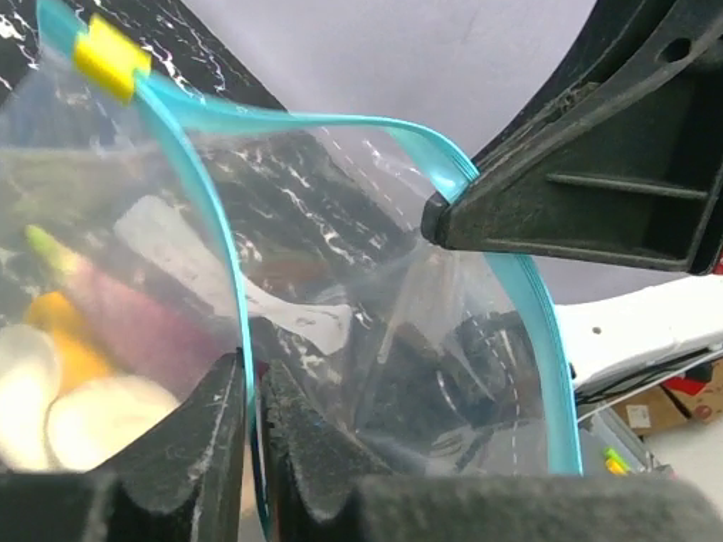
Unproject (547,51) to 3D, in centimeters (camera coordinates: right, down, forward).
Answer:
(17.7, -21.3, 64.5)

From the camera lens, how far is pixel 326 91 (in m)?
0.71

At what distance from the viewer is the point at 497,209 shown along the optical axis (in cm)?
19.0

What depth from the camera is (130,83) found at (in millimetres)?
123

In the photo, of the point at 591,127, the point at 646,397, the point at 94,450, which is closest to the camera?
the point at 591,127

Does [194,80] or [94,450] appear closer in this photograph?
[94,450]

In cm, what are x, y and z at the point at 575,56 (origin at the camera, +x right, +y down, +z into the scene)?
(6.7, -6.9, 21.3)

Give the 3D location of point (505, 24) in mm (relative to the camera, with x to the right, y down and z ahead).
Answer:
(137, -239, 638)

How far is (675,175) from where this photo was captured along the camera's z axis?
0.20m

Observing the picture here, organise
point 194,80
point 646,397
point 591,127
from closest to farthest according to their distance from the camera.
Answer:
1. point 591,127
2. point 194,80
3. point 646,397

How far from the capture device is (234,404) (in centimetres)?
11.7

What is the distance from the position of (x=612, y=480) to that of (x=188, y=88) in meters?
0.60

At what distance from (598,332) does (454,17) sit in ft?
1.14

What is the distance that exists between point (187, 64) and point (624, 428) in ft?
2.56

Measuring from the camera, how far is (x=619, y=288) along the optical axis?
0.63 meters

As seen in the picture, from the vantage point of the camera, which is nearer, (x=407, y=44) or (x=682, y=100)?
(x=682, y=100)

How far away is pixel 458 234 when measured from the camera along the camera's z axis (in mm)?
189

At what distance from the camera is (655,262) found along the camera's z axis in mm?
209

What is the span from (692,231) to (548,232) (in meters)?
0.04

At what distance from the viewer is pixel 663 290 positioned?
495mm

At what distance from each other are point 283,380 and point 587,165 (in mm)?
120

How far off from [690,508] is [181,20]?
2.227 feet
